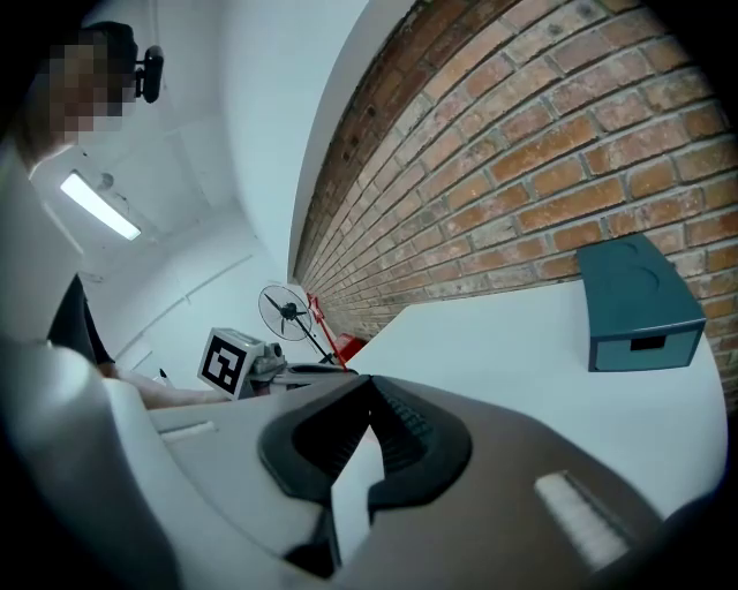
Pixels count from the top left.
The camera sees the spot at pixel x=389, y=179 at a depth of 47.8 centimeters.
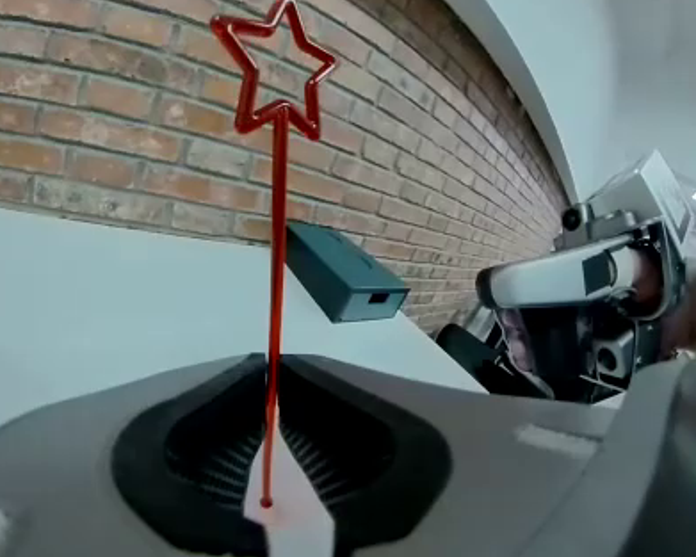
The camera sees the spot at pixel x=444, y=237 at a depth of 98.3 centimeters.
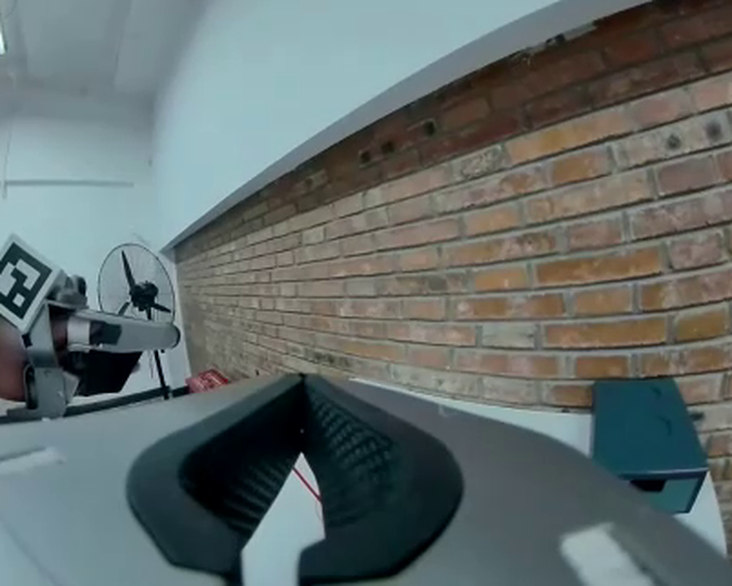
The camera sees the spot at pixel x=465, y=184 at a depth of 55.0 centimeters.
